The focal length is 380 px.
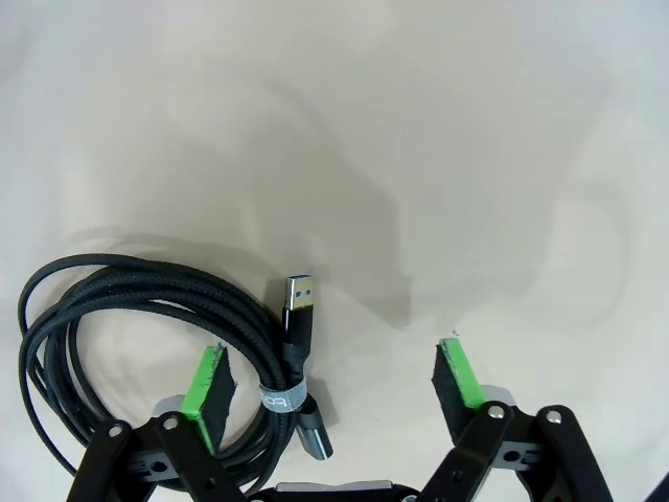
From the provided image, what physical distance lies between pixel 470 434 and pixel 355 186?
0.094 meters

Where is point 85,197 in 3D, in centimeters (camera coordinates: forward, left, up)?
(12.9, 10.0, 2.4)

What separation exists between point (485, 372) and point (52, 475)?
290 mm

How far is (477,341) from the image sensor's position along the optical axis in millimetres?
169

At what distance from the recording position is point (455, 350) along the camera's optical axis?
127 mm

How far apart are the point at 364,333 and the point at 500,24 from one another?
14.3 centimetres

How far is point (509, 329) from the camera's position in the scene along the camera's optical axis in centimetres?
16.9

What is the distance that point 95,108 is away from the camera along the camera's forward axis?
0.118 metres

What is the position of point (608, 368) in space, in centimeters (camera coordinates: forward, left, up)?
(19.1, -17.8, -7.2)

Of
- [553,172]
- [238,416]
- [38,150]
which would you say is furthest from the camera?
[238,416]

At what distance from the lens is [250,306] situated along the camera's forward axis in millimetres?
143

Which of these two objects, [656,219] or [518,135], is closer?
[518,135]

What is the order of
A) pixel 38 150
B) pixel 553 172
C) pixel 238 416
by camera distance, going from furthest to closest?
pixel 238 416
pixel 553 172
pixel 38 150

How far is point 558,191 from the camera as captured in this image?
0.149 metres

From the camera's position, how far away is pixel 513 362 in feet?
0.579

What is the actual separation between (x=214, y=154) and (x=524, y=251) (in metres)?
0.136

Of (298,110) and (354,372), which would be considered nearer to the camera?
(298,110)

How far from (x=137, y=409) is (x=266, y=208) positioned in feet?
0.404

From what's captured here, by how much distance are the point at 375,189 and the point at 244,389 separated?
0.106 meters

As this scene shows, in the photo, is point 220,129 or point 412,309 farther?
point 412,309

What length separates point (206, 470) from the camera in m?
0.076

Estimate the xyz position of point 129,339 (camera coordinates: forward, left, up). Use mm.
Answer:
(151, 92, -37)

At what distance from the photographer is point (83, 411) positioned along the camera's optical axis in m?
0.154
